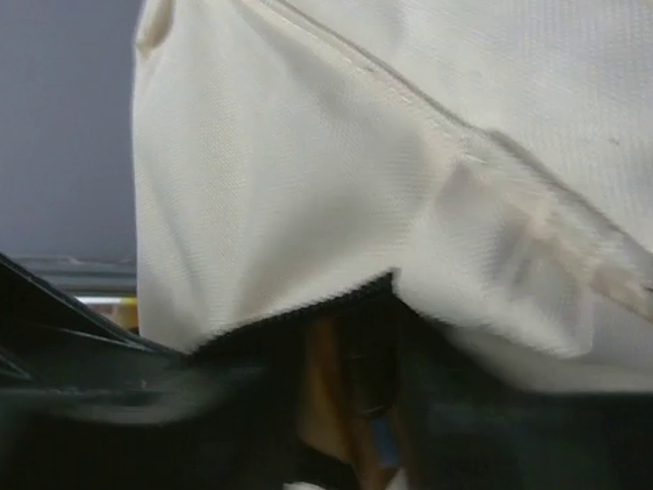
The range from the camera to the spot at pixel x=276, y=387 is 88 millimeters.
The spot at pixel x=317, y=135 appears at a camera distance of 122 millimeters.
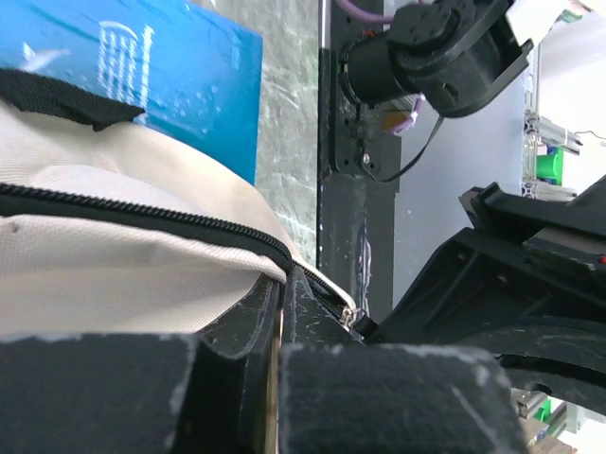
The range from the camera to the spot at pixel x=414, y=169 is 459 millimeters.
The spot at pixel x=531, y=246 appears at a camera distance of 133 millimeters.
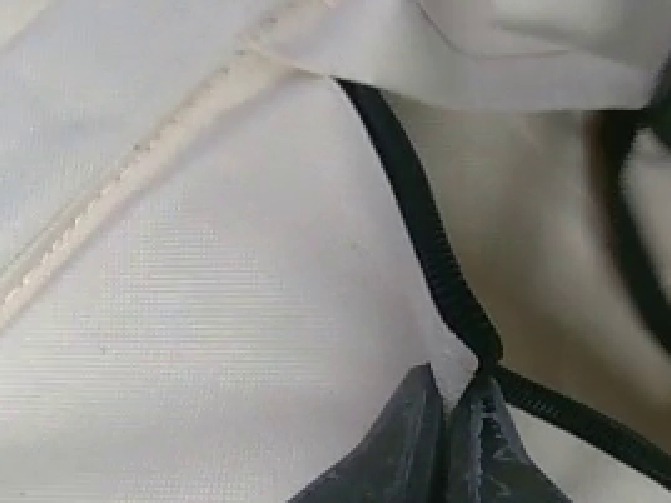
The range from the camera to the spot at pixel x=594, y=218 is 231 millimeters.
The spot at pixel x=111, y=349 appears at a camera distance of 213 millimeters.
